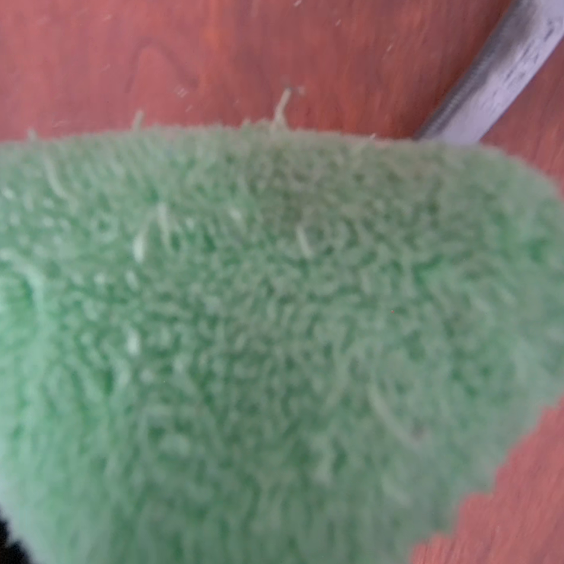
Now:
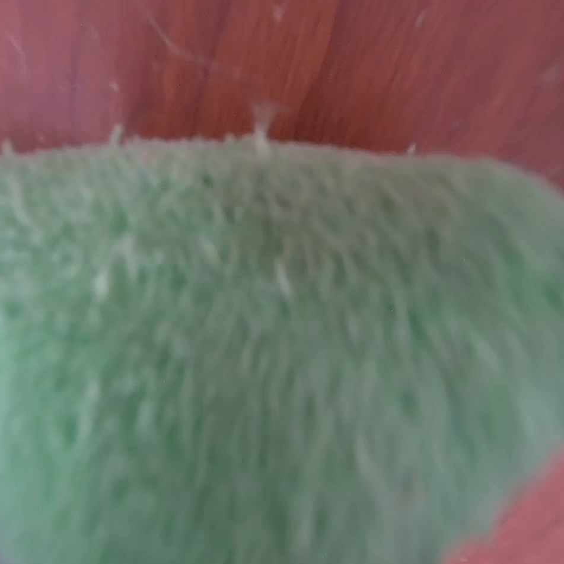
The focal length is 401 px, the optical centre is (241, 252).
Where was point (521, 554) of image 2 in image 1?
out of view
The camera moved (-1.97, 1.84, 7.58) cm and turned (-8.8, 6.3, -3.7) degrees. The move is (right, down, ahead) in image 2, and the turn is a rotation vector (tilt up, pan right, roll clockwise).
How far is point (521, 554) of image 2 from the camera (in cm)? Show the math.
In image 1: out of view, so can't triangulate
Estimated depth ≈ 14.6 cm
